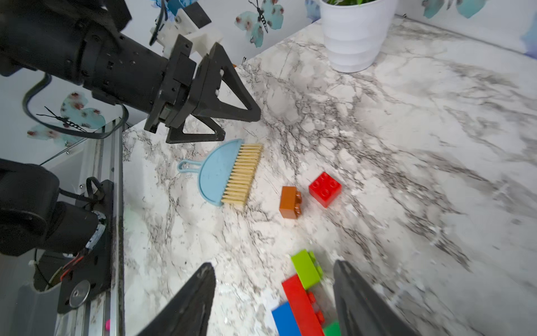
Identify whether the long red brick at [302, 305] is left or right of the gripper in the image. right
What's the camera's distance to the long red brick at [302, 305]? Roughly is fine. Don't use digits. seven inches
How long is a straight line from the fingertips to the lime brick at [304, 269]? Roughly is fine. Don't use digits. five inches
How should I move, left or right, to get my gripper in line with the blue brick at [286, 319]? right
Still short of the blue brick at [286, 319] after the jaws advance 0.6 inches straight ahead? yes
